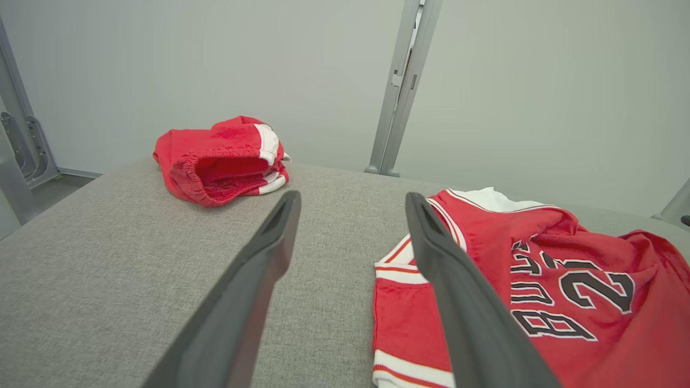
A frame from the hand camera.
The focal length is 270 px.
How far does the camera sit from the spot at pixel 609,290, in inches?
9.6 in

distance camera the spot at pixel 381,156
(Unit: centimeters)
74.5 cm

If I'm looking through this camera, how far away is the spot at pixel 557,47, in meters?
0.597 m

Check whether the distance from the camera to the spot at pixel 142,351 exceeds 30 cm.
no

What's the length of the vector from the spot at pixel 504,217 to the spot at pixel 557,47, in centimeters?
54.2 cm

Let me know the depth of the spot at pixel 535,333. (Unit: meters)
0.210 m

